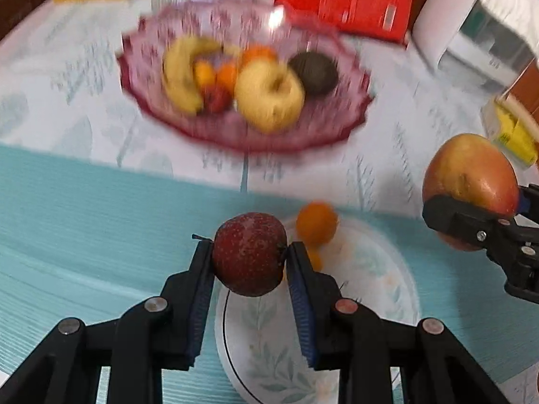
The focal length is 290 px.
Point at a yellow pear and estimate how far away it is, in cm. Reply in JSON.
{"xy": [269, 95], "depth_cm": 26.3}
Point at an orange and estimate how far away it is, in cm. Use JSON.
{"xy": [317, 222], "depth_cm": 23.7}
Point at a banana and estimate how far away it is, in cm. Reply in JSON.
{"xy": [179, 76], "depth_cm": 27.4}
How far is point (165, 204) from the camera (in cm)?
26.0
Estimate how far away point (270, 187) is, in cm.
28.7
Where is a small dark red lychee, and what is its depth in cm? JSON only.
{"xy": [249, 253], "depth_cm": 10.2}
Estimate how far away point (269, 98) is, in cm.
26.2
